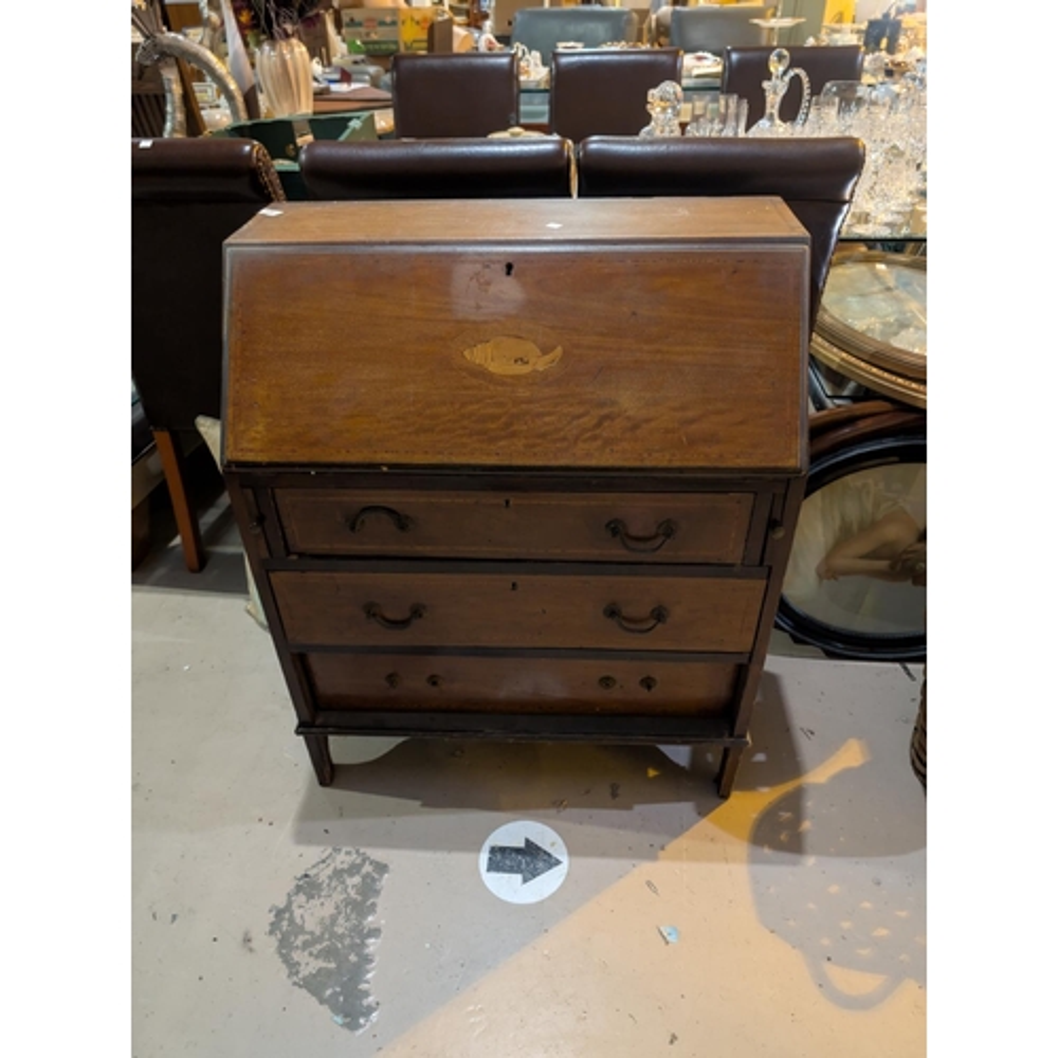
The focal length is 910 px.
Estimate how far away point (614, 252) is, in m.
1.288
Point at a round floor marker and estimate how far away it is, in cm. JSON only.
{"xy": [523, 862], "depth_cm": 166.0}
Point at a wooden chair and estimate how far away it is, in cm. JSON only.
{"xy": [187, 286], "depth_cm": 186.0}
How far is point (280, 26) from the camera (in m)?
2.660
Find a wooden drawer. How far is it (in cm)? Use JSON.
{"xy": [517, 612], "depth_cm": 146.9}
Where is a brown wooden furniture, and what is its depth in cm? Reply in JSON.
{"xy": [521, 460], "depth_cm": 127.7}
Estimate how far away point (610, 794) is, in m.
1.764
